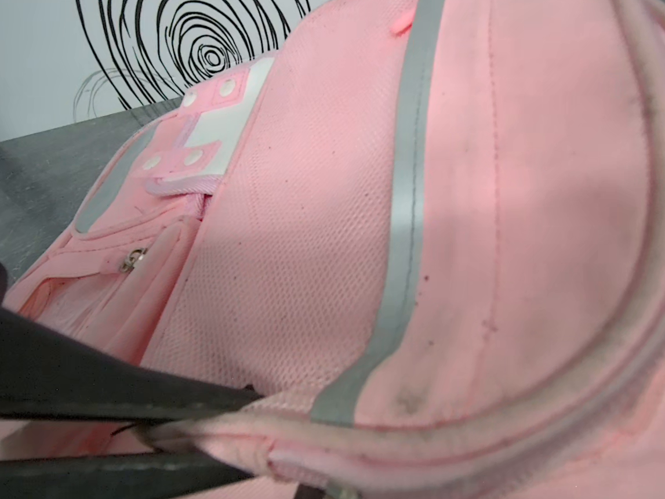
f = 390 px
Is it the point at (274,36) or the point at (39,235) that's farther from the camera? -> The point at (274,36).
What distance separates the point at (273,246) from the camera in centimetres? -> About 13.5 cm.
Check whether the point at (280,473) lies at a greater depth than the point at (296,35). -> No.
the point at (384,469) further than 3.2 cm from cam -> Yes.
